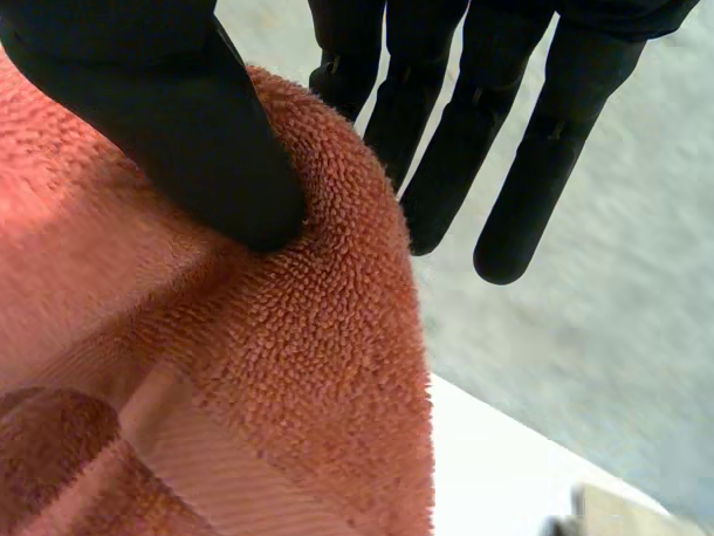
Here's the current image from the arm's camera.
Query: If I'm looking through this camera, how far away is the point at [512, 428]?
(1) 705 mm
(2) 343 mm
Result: 1
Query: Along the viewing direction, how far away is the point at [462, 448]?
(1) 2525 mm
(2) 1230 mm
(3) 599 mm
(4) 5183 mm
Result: 3
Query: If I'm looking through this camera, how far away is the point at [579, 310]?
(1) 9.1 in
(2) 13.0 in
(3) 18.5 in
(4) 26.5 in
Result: 4
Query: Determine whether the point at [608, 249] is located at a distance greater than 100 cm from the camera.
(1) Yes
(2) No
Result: 2
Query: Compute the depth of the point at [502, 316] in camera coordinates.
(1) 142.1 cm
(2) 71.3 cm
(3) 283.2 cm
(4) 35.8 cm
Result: 2
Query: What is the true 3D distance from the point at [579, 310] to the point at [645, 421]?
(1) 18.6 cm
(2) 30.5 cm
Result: 1
